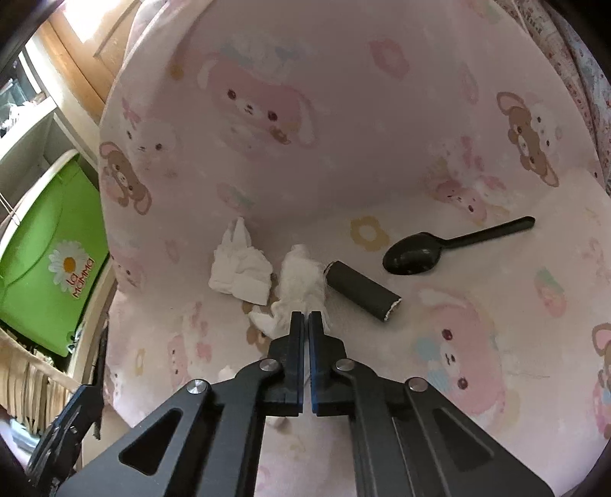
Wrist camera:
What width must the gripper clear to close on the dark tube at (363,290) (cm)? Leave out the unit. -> 1.7
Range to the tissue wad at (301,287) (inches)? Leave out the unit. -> 5.1
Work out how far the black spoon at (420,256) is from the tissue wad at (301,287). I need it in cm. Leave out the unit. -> 7.3
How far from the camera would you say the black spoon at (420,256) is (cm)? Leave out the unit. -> 12.8
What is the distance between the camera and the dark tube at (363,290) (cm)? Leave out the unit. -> 12.9
